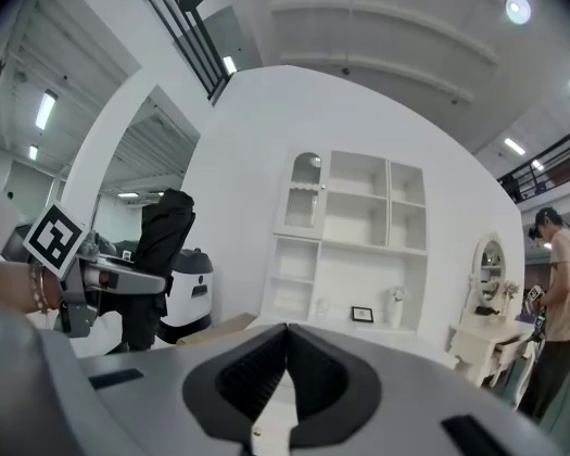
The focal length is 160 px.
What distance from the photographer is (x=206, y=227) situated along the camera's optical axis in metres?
1.333

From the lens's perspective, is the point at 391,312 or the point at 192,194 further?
the point at 192,194

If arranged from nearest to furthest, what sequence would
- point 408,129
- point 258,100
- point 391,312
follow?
point 391,312, point 408,129, point 258,100

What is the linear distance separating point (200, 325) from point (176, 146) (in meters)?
2.603

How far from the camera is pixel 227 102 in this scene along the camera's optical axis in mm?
1760

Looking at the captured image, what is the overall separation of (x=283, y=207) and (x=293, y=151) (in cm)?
42.7

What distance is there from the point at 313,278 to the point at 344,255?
351 millimetres

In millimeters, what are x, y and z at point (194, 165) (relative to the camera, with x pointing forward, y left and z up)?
(1557, 937, 664)

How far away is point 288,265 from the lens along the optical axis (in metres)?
1.169

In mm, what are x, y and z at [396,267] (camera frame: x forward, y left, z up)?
(1043, -832, -282)

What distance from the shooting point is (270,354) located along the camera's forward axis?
8.1 cm

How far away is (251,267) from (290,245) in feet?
1.100

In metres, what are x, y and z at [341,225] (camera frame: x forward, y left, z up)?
(1.172, -0.418, 0.024)

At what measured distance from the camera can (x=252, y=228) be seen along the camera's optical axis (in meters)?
1.257

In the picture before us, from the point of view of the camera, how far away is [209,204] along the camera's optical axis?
1387 mm

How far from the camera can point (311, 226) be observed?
3.156 feet

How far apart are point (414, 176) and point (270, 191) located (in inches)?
44.89

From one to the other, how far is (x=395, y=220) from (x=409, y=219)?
0.109 meters

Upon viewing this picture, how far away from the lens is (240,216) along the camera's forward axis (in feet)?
4.263

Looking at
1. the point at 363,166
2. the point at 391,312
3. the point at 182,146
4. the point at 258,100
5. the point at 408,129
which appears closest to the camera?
the point at 391,312

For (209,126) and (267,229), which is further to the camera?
(209,126)

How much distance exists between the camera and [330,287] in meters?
1.085

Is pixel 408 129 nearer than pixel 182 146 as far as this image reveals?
Yes
